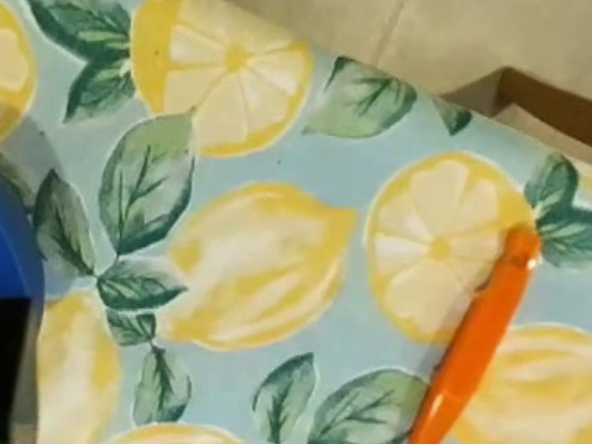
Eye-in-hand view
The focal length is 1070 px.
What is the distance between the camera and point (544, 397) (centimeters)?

48.4cm

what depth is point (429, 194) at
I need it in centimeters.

45.5cm

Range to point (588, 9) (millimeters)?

1261mm

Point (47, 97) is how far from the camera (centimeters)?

41.3cm

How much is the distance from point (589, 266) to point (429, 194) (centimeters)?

7.7cm

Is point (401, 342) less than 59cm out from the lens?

yes

